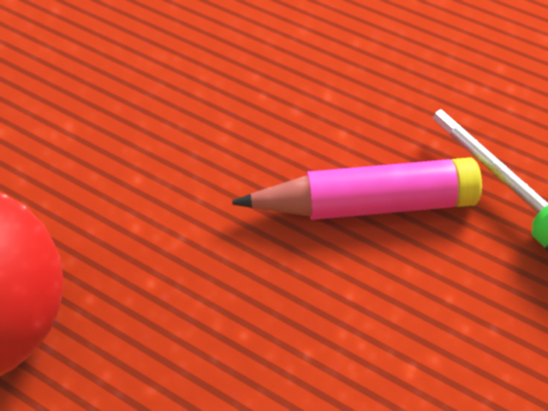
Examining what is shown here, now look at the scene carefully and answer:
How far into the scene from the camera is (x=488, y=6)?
1.093ft

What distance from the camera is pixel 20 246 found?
0.213 metres

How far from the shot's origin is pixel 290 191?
26.2cm

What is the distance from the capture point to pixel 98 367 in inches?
9.58

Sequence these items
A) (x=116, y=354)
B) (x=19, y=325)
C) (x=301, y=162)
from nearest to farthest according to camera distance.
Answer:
1. (x=19, y=325)
2. (x=116, y=354)
3. (x=301, y=162)

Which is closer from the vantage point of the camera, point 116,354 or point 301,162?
point 116,354

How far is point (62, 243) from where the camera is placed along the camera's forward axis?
0.269m

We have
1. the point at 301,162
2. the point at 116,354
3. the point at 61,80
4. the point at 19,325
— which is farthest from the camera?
the point at 61,80

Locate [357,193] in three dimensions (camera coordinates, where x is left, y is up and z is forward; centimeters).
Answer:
(-3.0, 0.4, 26.0)

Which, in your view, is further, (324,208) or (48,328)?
(324,208)

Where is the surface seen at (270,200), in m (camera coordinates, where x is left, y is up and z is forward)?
(0.001, 0.002, 0.263)

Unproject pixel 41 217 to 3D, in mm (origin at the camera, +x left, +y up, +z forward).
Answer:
(89, -4, 275)

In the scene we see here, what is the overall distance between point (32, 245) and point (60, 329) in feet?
0.149

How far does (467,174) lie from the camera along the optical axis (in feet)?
0.860

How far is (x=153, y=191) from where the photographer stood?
0.922 ft

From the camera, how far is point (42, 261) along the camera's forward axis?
8.62 inches

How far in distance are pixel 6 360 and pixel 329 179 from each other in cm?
12.4

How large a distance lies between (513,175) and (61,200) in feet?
0.565

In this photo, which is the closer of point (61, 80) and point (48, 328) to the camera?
point (48, 328)

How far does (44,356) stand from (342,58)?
17.4 cm

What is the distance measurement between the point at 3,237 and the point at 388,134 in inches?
6.14

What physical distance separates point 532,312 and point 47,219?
0.181m

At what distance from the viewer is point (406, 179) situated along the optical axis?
0.857 feet
